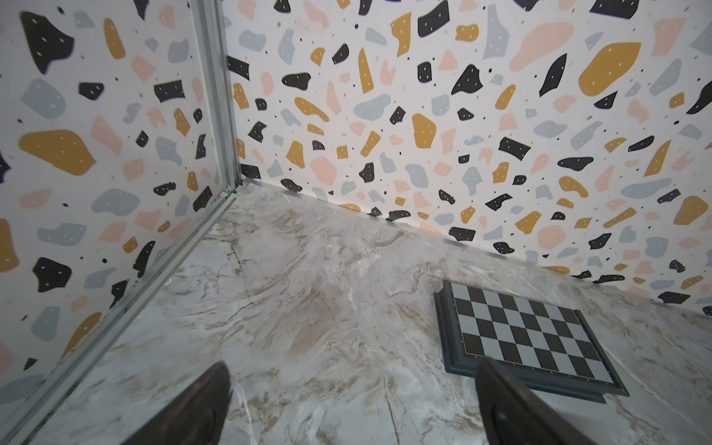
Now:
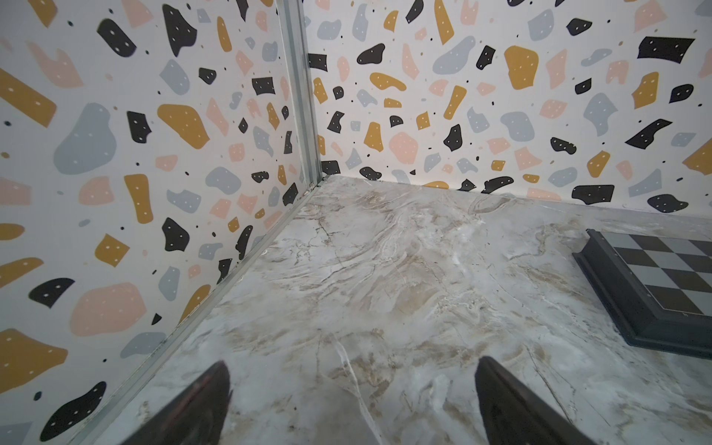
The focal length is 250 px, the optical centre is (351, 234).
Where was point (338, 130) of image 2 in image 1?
[260, 139]
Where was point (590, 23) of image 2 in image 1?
[472, 115]
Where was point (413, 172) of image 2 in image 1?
[331, 193]
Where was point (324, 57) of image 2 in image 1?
[246, 65]
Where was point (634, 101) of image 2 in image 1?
[493, 177]
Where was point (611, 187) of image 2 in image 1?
[473, 231]
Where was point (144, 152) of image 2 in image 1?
[4, 194]
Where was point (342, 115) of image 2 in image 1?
[264, 126]
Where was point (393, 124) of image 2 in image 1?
[315, 147]
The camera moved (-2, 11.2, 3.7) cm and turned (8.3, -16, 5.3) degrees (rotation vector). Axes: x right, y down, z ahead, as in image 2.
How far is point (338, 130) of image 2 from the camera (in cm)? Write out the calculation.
Same point in image 1: (260, 139)
Lens distortion: small, but non-square pixels can throw off triangulation
Estimated depth ≈ 52.2 cm
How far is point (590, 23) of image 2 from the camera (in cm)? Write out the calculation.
Same point in image 1: (472, 115)
Lens distortion: small, but non-square pixels can throw off triangulation
Estimated depth ≈ 33.1 cm
